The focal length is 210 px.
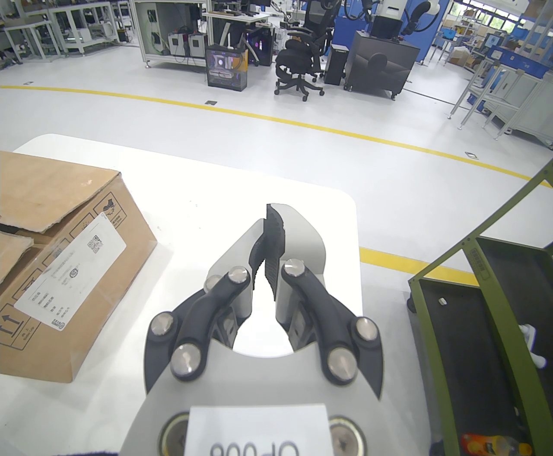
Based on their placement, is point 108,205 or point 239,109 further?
point 239,109

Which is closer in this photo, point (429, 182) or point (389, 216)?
point (389, 216)

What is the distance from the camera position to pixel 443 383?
641 millimetres

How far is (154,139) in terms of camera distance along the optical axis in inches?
68.69

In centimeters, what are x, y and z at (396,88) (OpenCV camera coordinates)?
(175.5, -181.3, 280.9)

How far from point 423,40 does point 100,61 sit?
5980 millimetres

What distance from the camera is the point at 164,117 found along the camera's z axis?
6.574 feet

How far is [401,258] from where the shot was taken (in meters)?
1.16

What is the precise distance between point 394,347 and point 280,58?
2.98 metres

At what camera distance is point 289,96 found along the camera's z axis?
2624 mm

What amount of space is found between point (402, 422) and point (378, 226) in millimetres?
951

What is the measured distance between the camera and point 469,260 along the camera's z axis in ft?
2.21

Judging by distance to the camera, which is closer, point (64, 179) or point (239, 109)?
point (64, 179)

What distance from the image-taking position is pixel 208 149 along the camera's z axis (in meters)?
1.73

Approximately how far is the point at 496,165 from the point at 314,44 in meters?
2.37

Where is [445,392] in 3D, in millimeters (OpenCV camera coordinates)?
(586, 594, 624)

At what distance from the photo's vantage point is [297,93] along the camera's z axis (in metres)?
2.72
